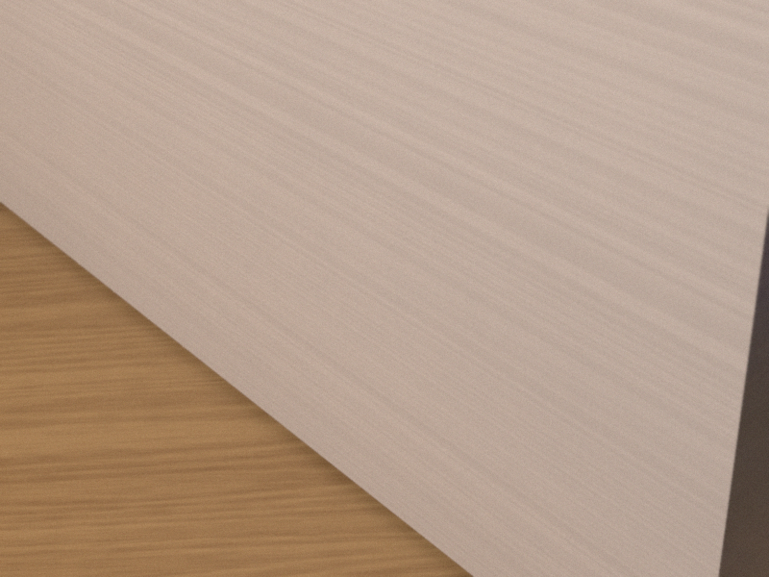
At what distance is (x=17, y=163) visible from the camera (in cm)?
36.9

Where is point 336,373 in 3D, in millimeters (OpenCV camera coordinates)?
(-10, 18, 269)

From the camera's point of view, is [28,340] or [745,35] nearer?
[745,35]

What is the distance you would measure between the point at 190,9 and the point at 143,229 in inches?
3.21

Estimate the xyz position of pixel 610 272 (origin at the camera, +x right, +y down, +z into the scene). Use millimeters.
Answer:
(34, -2, 186)

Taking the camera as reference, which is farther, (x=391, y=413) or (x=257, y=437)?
(x=257, y=437)

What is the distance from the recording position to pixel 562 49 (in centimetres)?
17.4

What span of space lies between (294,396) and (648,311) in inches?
4.89

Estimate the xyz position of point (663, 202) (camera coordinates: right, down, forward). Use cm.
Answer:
(3.8, -1.2, 17.1)

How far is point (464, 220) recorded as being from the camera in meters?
0.21

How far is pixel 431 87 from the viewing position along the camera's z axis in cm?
20.0

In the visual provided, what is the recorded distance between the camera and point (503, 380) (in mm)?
221

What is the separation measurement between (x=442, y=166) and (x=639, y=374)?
4.7 centimetres

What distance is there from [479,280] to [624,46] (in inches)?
2.33

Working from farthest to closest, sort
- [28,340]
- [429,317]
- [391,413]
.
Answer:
[28,340]
[391,413]
[429,317]

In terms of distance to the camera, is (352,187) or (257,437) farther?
(257,437)

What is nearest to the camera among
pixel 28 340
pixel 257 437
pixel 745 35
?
pixel 745 35

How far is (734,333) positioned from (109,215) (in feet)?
0.66

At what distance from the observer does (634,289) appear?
18.4 cm

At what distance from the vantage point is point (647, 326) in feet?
0.61

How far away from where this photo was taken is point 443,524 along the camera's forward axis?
10.26 inches

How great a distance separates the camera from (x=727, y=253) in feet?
0.55

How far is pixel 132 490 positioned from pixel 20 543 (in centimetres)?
2.7
